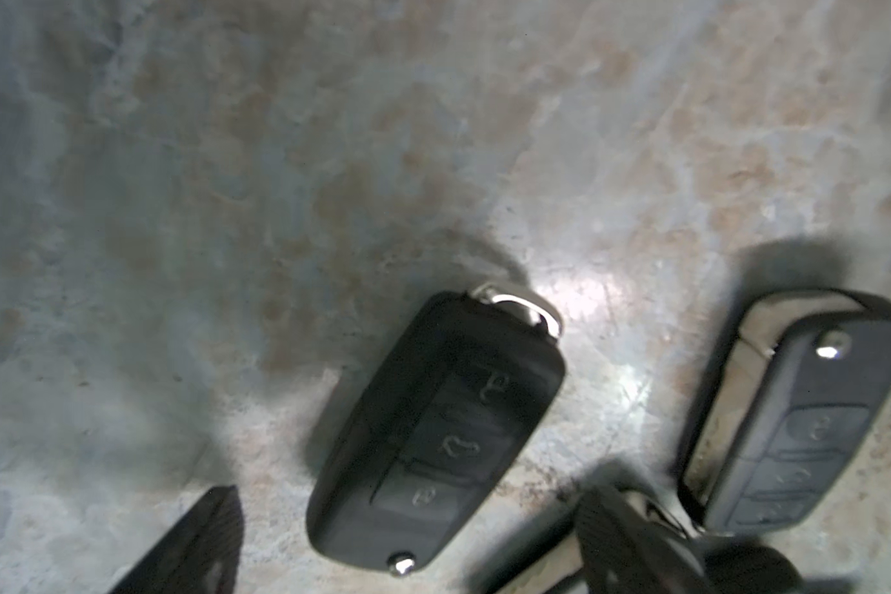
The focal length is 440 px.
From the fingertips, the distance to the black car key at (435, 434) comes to 0.9 inches.
